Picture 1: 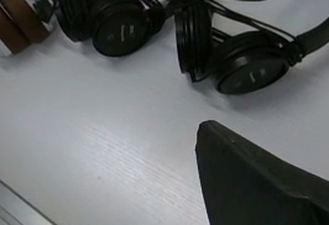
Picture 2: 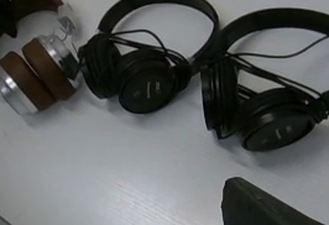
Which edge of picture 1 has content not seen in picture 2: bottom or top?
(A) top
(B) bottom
B
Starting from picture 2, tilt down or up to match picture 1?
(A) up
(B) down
B
